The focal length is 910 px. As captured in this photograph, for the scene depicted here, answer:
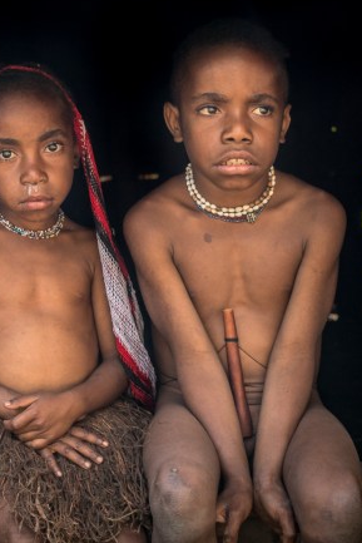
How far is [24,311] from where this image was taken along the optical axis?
105 inches

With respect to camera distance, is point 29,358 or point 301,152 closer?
point 29,358

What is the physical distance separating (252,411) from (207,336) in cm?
28

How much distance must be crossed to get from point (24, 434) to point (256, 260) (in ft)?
2.72

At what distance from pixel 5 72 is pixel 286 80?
832 millimetres

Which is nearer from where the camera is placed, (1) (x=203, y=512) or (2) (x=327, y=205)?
(1) (x=203, y=512)

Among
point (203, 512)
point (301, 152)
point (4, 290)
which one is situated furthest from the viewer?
point (301, 152)

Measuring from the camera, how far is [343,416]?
160 inches

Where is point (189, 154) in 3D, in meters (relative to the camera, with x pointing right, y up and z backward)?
(0.03, 0.35, -2.69)

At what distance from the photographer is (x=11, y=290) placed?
2669 millimetres

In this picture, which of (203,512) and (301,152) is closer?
(203,512)

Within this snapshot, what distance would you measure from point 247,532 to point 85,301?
2.78 ft

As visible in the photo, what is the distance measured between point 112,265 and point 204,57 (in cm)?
68

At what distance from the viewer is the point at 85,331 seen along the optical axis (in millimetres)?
2749

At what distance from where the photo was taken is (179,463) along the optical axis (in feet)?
7.57

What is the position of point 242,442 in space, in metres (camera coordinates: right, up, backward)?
(0.17, -0.46, -2.53)

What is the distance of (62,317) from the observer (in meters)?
2.70

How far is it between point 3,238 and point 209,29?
0.87 metres

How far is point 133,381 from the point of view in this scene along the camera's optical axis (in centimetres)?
274

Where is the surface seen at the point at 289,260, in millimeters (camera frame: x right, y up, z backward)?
(316, 34, -2680)

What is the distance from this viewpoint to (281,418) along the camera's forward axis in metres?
2.54

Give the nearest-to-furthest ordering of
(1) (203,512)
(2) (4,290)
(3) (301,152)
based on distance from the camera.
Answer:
1. (1) (203,512)
2. (2) (4,290)
3. (3) (301,152)

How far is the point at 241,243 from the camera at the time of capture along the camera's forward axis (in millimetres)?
2697
